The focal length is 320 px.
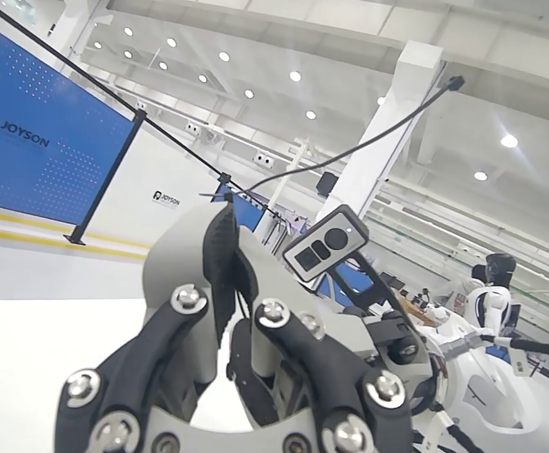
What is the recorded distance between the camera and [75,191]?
2.11 m

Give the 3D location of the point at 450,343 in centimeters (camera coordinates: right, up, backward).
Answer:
(13.2, -8.9, -25.0)

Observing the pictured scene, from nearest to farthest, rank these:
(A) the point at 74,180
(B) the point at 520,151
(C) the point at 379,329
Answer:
(C) the point at 379,329 < (A) the point at 74,180 < (B) the point at 520,151

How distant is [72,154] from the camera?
1.96m

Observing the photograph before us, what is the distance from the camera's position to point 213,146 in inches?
238.04

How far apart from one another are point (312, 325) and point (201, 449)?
1.70 inches

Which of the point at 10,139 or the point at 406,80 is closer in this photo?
the point at 10,139

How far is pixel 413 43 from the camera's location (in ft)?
14.06

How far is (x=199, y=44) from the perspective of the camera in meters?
5.57

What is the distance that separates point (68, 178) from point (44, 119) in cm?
44.4

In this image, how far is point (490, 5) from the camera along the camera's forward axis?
13.483 feet

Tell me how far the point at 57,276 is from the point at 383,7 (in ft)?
16.62

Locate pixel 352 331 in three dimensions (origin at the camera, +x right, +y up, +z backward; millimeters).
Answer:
(42, -58, -178)

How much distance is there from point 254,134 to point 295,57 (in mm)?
1518

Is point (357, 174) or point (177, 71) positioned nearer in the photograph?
point (357, 174)

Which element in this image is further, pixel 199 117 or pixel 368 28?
pixel 199 117

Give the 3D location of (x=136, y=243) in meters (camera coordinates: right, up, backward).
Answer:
(-1.371, -0.176, -3.006)

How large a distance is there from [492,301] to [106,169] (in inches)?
111.30

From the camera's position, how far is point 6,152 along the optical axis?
63.48 inches

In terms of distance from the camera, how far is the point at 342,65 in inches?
201.14

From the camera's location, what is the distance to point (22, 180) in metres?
1.77

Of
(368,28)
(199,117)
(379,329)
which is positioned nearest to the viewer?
(379,329)

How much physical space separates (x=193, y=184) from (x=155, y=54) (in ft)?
13.73
